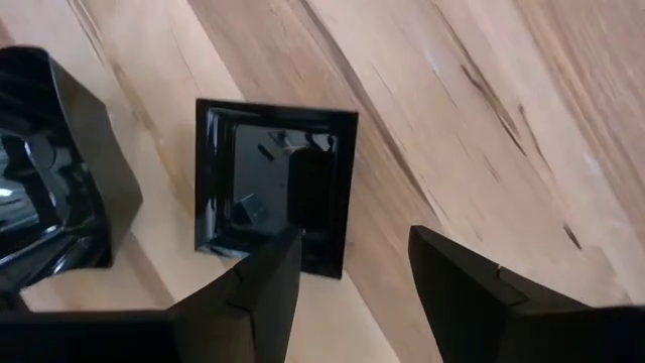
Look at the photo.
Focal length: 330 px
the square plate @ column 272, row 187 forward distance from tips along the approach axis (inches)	1
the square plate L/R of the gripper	left
